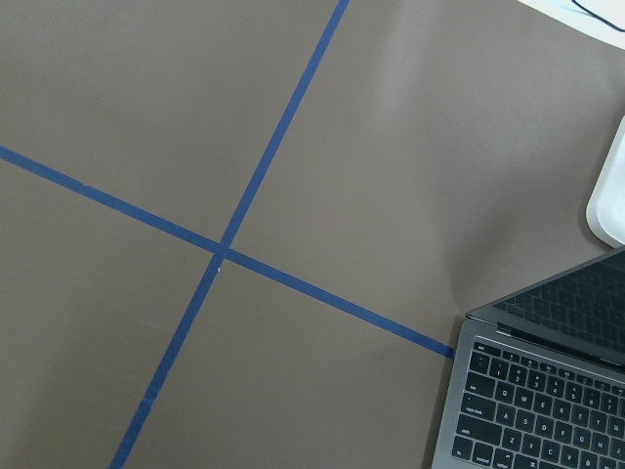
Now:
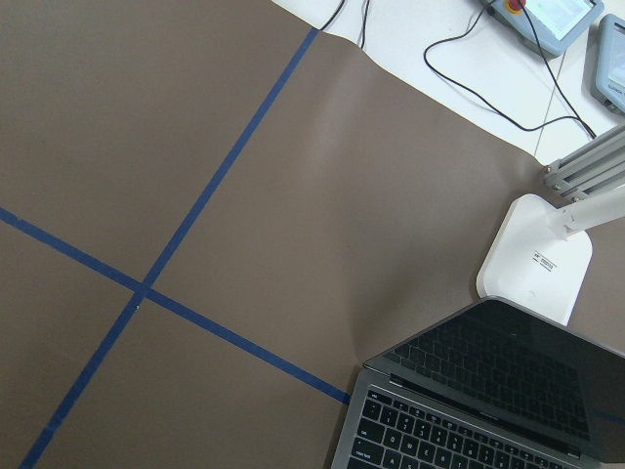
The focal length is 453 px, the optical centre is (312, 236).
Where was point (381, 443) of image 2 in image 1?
[492, 397]
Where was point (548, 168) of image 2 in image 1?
out of view
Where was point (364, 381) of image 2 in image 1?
[469, 333]
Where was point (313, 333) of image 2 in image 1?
[408, 284]
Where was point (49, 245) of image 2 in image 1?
[118, 211]
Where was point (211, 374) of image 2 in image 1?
[303, 335]
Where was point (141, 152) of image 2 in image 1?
[200, 99]
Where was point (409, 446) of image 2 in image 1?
[523, 399]
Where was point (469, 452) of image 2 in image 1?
[589, 402]
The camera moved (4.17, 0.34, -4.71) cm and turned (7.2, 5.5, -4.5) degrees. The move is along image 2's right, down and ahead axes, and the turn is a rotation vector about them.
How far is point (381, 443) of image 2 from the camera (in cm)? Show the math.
Same point in image 1: (492, 397)
Lens distortion: small
Corrected for the turn = (492, 397) rotated by (-7.2, -5.5, 4.5) degrees = (436, 471)
Disparity in x = 436 - 381 = 55 px
Pixels from centre = 436 - 312 = 124 px
Depth = (focal length * move right - pixels from centre * move ahead) / disparity = (453 * 4.17 - 124 * (-4.71)) / 55 = (1889.01 - (-584.04)) / 55 = 2473.05 / 55 = 45.0 cm
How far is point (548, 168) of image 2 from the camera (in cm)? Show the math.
Same point in image 1: out of view, so can't triangulate
Depth: about 62.6 cm
